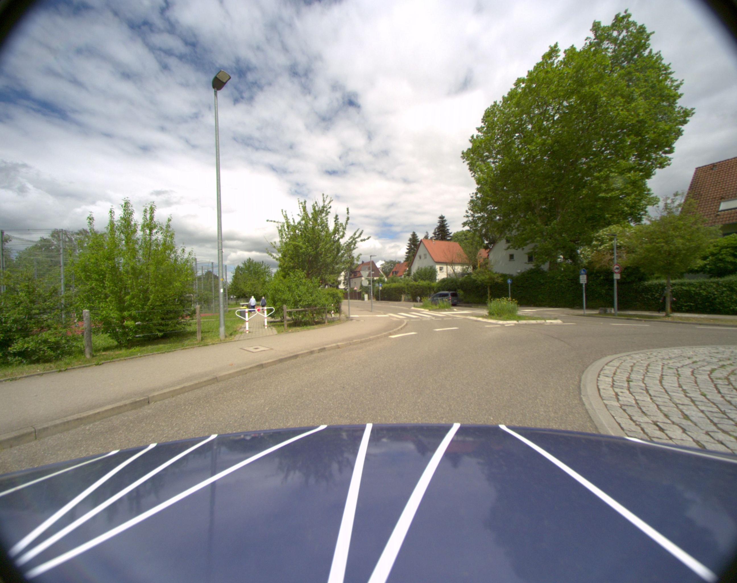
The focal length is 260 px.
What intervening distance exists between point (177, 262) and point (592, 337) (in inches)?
547

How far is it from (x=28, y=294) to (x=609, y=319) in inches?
949

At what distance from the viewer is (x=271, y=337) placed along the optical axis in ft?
31.2

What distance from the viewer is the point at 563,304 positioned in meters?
22.9

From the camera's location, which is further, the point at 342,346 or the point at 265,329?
the point at 265,329

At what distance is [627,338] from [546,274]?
16978mm

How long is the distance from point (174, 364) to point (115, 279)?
266 cm

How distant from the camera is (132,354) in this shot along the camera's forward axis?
6807 mm

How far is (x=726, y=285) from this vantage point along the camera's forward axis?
15.1 metres

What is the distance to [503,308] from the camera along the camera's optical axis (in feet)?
50.3

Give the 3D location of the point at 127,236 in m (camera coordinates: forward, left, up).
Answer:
(6.56, 6.15, 1.47)

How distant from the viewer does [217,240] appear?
807 cm

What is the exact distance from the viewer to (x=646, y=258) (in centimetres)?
1481

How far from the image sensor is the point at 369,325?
13.1 metres

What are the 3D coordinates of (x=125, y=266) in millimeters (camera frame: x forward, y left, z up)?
(6590, 6228, 715)

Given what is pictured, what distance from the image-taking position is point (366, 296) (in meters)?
58.5

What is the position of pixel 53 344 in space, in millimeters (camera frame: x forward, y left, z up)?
(5336, 6521, -1028)

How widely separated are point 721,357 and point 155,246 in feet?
45.5

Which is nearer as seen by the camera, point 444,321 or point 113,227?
point 113,227

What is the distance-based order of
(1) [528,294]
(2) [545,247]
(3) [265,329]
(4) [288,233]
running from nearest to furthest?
1. (3) [265,329]
2. (4) [288,233]
3. (2) [545,247]
4. (1) [528,294]

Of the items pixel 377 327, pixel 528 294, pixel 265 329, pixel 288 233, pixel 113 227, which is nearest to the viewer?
pixel 113 227

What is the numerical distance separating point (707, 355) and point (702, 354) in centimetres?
25

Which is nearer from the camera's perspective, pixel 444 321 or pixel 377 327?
pixel 377 327
